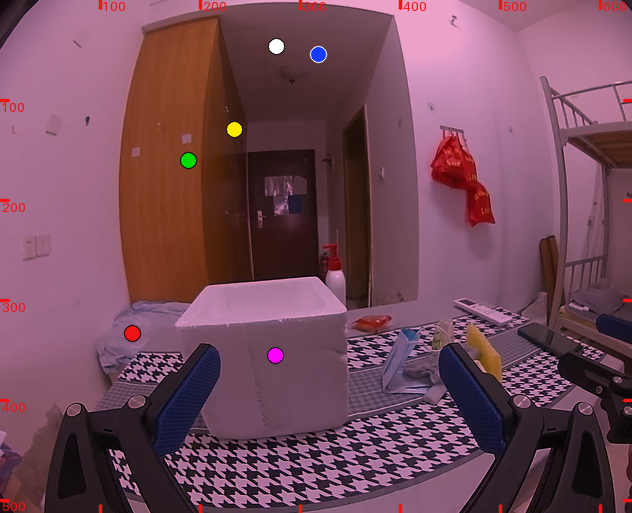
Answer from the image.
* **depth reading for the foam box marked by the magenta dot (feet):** 0.8
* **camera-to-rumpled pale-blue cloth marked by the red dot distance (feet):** 3.5
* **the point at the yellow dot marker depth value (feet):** 8.3
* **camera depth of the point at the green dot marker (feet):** 4.4
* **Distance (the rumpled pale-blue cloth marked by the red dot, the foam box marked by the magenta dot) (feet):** 4.1
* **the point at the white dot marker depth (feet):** 5.8
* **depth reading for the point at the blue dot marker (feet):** 6.4
